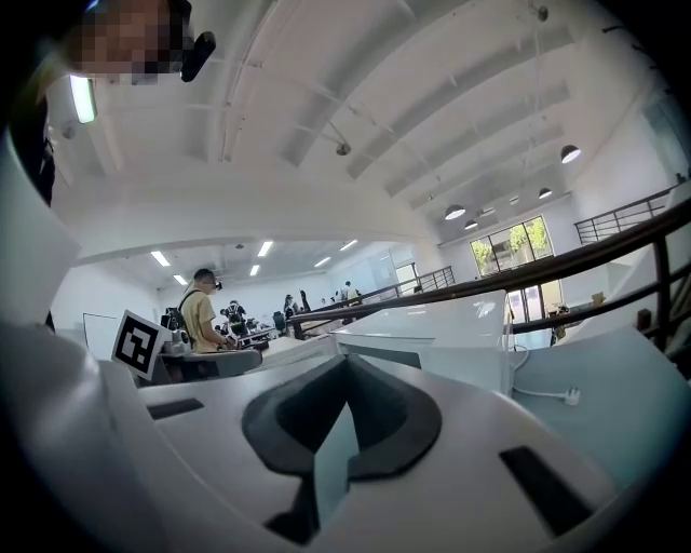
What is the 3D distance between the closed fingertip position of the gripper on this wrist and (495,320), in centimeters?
26.9

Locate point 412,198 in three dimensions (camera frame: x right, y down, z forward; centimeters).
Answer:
(214.7, -252.8, 494.0)

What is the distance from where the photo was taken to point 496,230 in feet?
14.754

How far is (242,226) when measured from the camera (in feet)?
6.311

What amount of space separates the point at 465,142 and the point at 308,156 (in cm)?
364.1

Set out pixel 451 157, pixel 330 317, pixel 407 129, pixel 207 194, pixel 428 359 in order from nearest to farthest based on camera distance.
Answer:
pixel 428 359 → pixel 330 317 → pixel 207 194 → pixel 407 129 → pixel 451 157

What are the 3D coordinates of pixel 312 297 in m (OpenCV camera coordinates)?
(-1.262, 0.828, 5.640)

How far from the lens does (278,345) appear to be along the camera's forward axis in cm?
175.1

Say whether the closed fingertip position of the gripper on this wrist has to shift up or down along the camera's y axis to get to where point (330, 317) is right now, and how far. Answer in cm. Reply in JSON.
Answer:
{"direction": "down", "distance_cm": 31.9}

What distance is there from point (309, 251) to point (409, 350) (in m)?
5.537

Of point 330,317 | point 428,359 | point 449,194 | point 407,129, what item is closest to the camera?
point 428,359

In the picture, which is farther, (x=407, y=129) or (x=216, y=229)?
(x=407, y=129)

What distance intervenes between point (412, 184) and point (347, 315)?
4489 millimetres

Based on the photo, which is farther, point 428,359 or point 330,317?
point 330,317

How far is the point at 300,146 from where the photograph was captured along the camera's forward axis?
2354 millimetres

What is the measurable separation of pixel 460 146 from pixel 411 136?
1.384 metres

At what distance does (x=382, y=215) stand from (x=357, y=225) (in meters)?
1.099

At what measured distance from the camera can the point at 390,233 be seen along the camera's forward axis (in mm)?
4141

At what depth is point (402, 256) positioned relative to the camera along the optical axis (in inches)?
202.73

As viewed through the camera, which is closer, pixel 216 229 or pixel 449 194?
pixel 216 229

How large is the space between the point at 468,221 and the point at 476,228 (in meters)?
0.385

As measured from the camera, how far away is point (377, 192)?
13.914 ft

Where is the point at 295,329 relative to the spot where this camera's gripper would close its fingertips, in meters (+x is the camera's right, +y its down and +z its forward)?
(-0.701, 0.693, 1.950)

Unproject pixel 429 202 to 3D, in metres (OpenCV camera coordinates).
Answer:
(2.749, -2.440, 4.971)

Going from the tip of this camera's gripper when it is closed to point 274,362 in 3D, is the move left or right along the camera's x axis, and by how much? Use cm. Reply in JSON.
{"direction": "left", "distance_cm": 19.2}

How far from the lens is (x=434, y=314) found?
1.211 feet

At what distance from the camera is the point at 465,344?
0.182 meters
